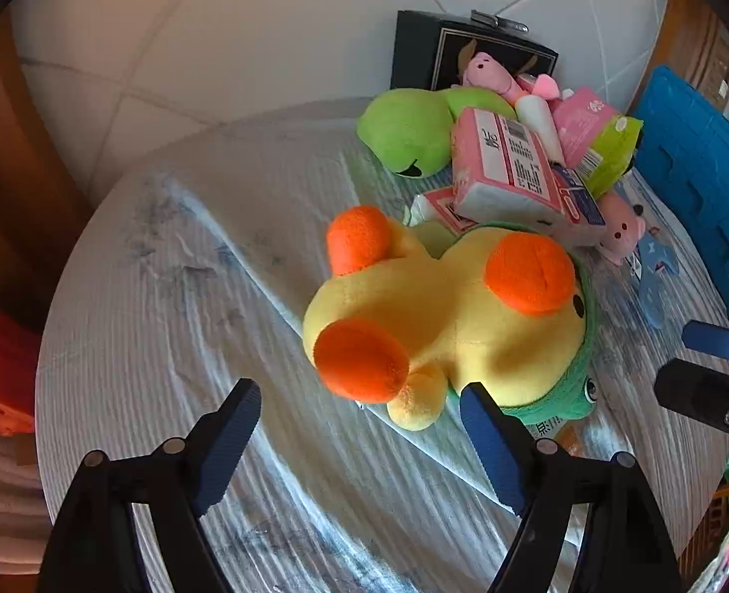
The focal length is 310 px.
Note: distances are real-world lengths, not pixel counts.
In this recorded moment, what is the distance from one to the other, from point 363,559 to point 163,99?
0.580 m

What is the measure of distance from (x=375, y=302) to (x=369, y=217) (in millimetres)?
50

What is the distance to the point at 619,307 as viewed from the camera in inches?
10.97

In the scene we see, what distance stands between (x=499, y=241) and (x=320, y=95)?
0.443m

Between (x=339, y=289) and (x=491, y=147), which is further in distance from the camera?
(x=491, y=147)

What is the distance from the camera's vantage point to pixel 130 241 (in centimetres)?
27.8

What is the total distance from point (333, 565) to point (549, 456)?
0.184m

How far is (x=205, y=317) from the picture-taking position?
0.793ft

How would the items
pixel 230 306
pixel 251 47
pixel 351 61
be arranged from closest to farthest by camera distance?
pixel 230 306
pixel 251 47
pixel 351 61

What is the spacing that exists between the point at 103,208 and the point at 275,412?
0.386 meters

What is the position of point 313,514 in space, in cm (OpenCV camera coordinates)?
(-3.5, 15.2, 17.2)

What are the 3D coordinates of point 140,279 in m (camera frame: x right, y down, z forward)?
(-0.231, -0.019, 0.256)

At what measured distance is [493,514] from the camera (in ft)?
0.573

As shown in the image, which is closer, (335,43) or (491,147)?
(491,147)

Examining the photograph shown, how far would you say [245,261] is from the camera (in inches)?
10.69

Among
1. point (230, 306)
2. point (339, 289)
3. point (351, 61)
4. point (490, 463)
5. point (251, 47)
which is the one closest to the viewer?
point (490, 463)

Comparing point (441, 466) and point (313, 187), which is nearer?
point (441, 466)

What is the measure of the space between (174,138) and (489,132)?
1.481 ft

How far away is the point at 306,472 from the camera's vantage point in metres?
0.188

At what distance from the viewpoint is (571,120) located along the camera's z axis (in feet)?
0.877

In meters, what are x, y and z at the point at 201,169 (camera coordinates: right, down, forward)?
(-0.215, -0.170, 0.342)

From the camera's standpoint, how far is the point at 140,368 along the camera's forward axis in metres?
0.212

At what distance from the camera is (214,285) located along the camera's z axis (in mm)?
258
